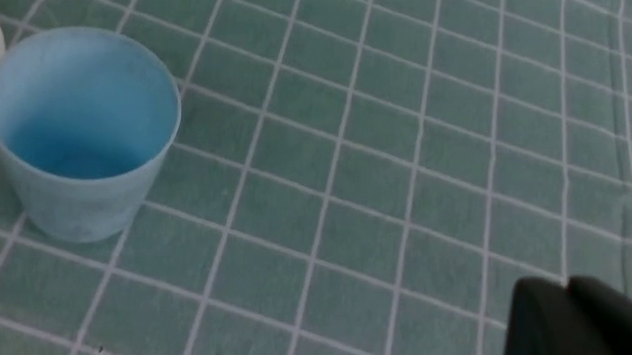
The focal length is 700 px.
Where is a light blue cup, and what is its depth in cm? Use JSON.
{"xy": [82, 131], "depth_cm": 35.9}
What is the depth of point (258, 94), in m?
0.433
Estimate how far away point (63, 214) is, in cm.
30.6
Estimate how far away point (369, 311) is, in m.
0.375
